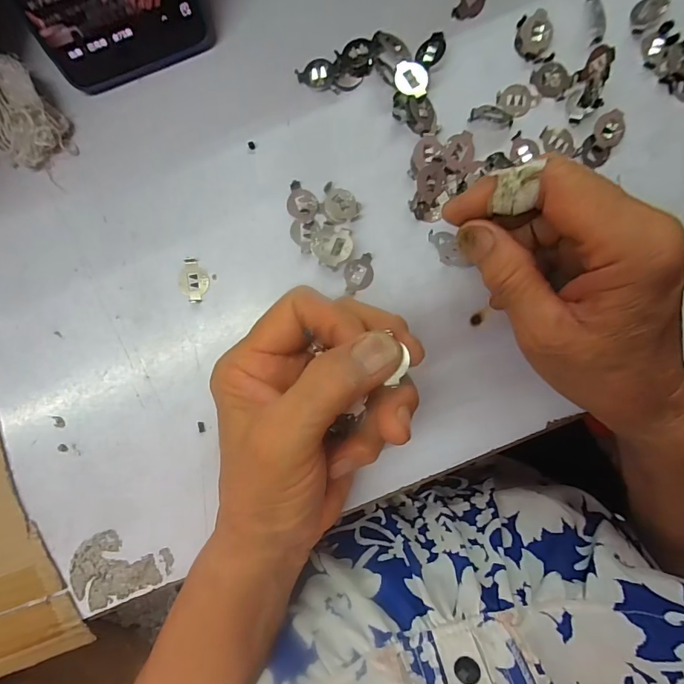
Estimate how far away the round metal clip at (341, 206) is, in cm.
22.4
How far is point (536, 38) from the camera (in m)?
0.215
